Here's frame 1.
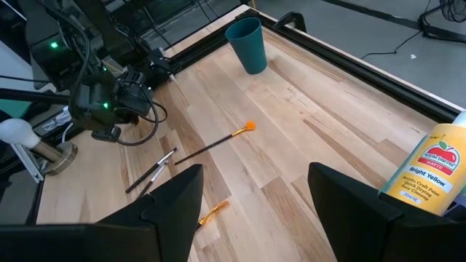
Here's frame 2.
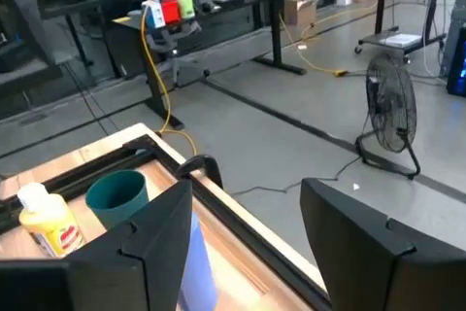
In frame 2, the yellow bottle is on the left.
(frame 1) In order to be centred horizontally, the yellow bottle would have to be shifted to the left.
